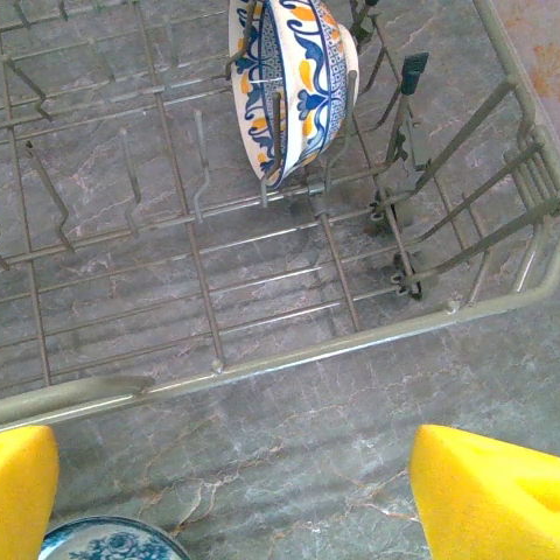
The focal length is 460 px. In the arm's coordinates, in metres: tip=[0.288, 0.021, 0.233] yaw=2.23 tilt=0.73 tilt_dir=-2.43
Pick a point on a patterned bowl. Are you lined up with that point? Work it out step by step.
Patterned bowl: at (301, 55)
Going straight down, the gripper lands at: (250, 419)
Gap right in the image ≈ 0.028 m
Gap up in the image ≈ 0.170 m
Image right, in the arm's axes = (cos(yaw), sin(yaw)) = (cos(2.23), sin(2.23)) = (-0.612, 0.790)
Image up, in the arm's axes = (-sin(yaw), cos(yaw)) = (-0.790, -0.612)
Move = gap right × image right + gap up × image up = 0.028 × (-0.612, 0.790) + 0.170 × (-0.790, -0.612) = (-0.151, -0.082) m
Target = tip + move = (0.288, 0.021) + (-0.151, -0.082) = (0.137, -0.061) m
Distance to move = √((-0.151)² + (-0.082)²) = 0.172 m
Lined up (within 0.02 m)? 0.172 ≥ 0.02, so no
